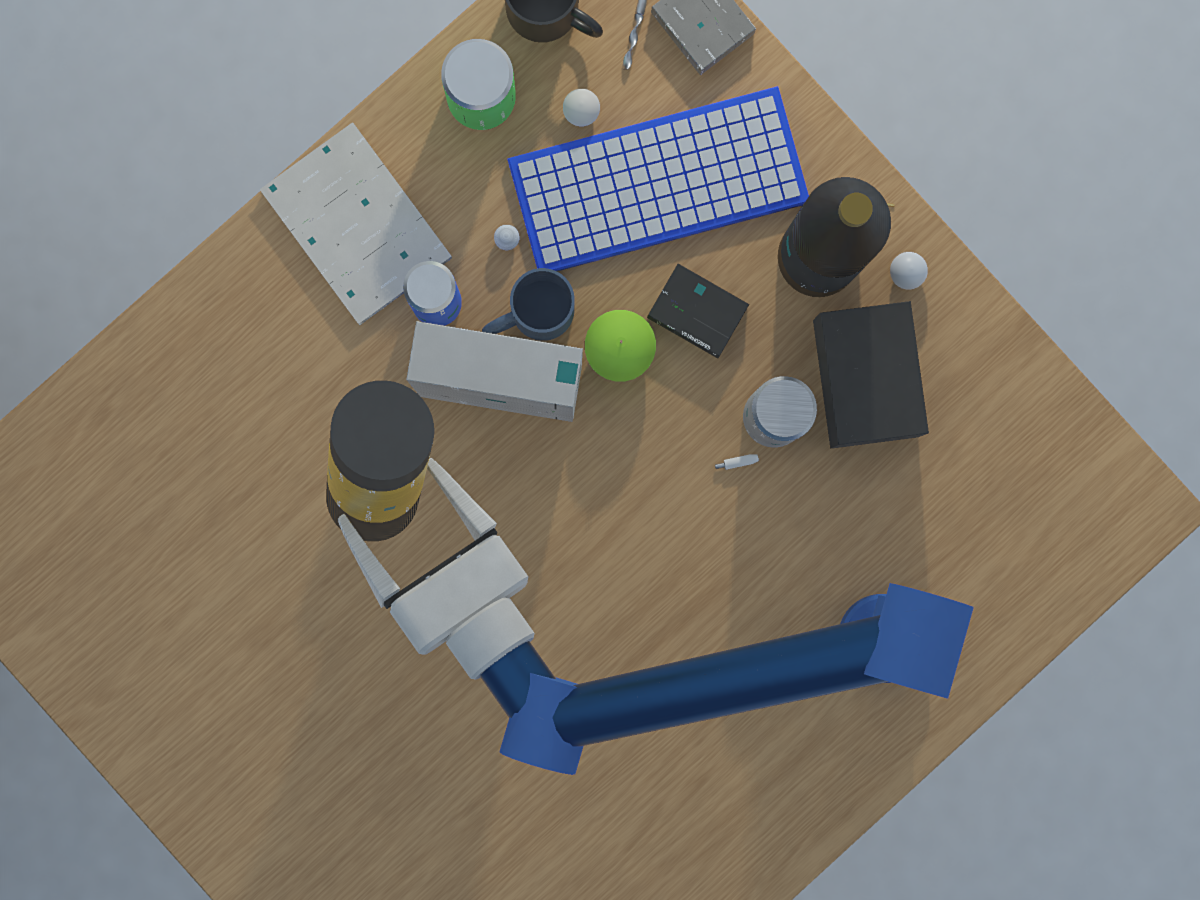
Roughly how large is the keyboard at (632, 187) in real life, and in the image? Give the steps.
Real span ≈ 30.1 cm
Endpoints: (523, 217), (794, 144)
Span in pixels = sqrt((794 - 523)^2 + (217 - 144)^2) = 281 px
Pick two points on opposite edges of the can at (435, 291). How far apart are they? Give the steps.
Real span ≈ 5.0 cm
Endpoints: (410, 305), (455, 282)
Span in pixels = sqrt((455 - 410)^2 + (305 - 282)^2) = 51 px
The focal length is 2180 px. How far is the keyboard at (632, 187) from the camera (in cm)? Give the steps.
Depth = focal length * real span / span in pixels = 2180 * 30.1 / 281 = 233.5 cm
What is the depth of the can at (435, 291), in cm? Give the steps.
Depth = focal length * real span / span in pixels = 2180 * 5.0 / 51 = 213.7 cm
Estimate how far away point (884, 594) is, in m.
2.292
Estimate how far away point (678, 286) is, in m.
2.311
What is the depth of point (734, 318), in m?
2.310
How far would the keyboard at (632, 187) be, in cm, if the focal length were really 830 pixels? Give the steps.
Depth = focal length * real span / span in pixels = 830 * 30.1 / 281 = 88.9 cm
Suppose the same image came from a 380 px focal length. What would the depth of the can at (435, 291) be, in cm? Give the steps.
Depth = focal length * real span / span in pixels = 380 * 5.0 / 51 = 37.3 cm
